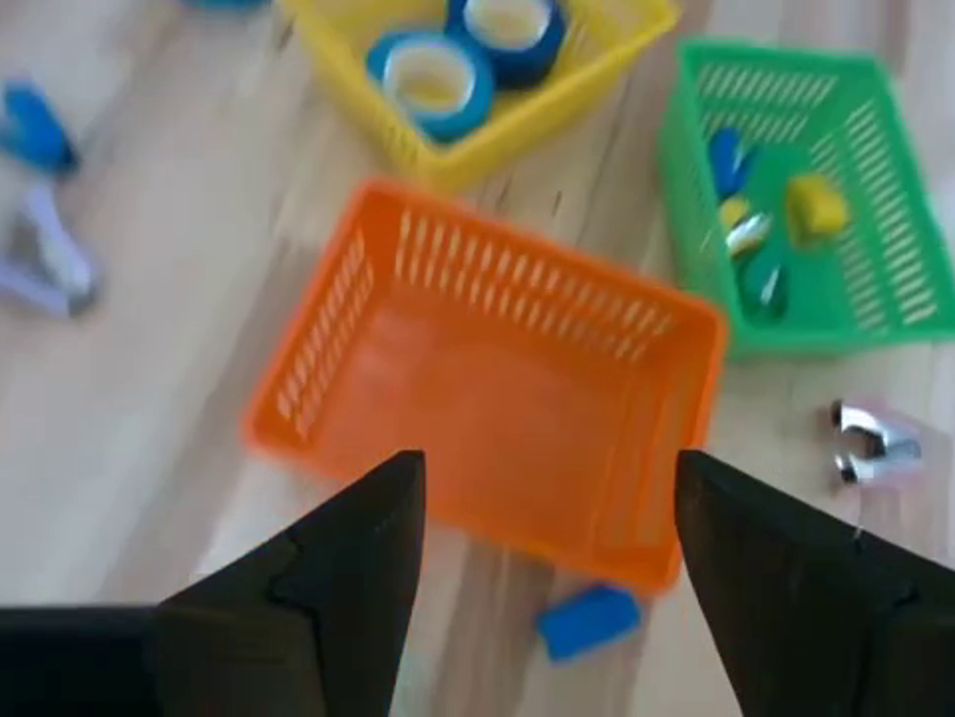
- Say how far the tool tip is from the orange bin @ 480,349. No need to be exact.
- 0.18 m
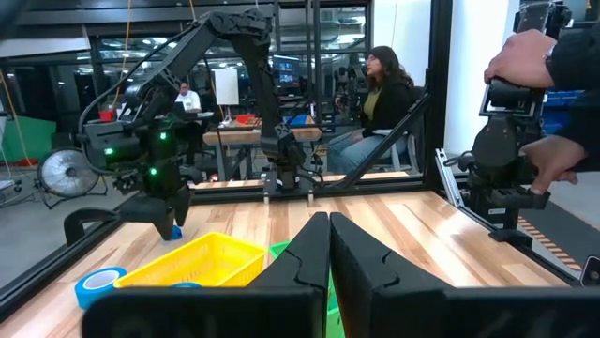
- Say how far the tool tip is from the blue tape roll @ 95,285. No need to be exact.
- 0.42 m
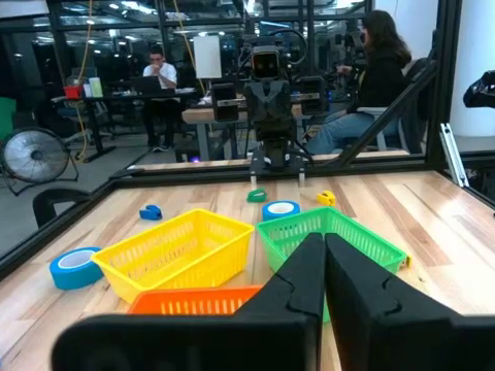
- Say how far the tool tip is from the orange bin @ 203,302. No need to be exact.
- 0.22 m
